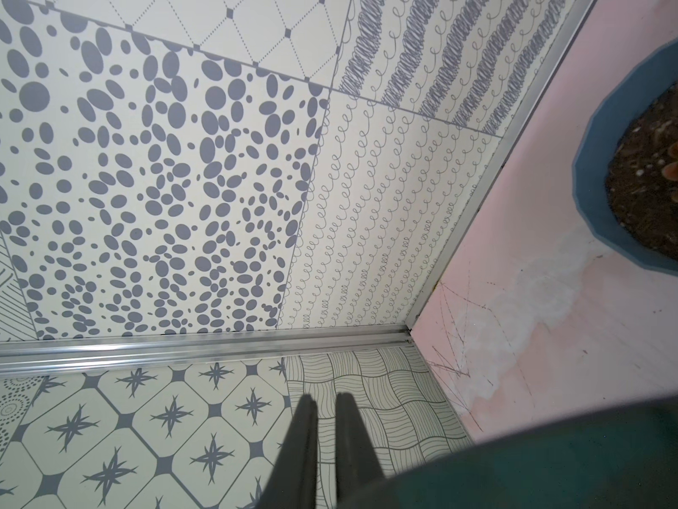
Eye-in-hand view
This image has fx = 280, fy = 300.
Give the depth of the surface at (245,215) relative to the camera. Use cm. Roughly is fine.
38
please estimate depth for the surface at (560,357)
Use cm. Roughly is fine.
34
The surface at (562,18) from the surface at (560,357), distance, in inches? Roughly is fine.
15
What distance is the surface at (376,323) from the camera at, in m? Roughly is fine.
0.60
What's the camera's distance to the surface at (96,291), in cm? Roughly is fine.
37
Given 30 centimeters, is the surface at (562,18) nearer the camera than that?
no
